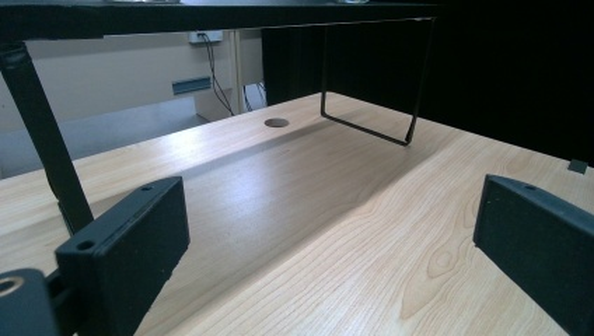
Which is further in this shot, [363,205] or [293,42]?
[293,42]

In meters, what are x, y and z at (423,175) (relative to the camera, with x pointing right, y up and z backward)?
(0.237, -0.014, -0.569)

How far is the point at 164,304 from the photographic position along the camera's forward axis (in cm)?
31.7

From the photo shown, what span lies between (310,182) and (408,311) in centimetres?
27.1

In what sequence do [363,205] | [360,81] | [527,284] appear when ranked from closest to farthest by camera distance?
[527,284], [363,205], [360,81]

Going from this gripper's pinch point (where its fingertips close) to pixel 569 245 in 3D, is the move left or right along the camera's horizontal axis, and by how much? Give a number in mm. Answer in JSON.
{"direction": "right", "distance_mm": 50}

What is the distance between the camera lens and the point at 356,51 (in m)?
1.40

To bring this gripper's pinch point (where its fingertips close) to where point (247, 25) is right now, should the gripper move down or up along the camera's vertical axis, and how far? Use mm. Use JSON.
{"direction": "up", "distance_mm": 136}

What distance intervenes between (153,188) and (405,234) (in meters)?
0.39

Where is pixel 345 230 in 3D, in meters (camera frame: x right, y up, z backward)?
(0.067, -0.086, -0.425)

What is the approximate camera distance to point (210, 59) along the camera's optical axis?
1.85 meters

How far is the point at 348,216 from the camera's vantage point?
45.5cm

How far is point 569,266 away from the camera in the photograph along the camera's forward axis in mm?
67

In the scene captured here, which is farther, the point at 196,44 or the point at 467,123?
the point at 196,44

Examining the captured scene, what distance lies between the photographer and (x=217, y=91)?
6.591ft

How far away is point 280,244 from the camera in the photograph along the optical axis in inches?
15.68

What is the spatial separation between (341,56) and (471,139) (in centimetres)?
93.1

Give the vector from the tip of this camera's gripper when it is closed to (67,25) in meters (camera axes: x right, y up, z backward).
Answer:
(-0.151, 0.096, -0.073)

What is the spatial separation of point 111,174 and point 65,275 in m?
0.56

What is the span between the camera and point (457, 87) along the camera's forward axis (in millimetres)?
1148

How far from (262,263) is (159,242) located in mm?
307

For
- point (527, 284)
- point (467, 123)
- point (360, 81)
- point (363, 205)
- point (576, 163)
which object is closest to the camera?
point (527, 284)

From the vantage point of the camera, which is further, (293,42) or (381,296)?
(293,42)

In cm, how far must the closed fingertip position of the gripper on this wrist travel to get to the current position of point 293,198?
38.3

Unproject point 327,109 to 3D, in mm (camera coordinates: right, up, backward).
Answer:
(86, 167, -871)

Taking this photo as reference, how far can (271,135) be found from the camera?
0.71 m

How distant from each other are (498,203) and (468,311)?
0.29 m
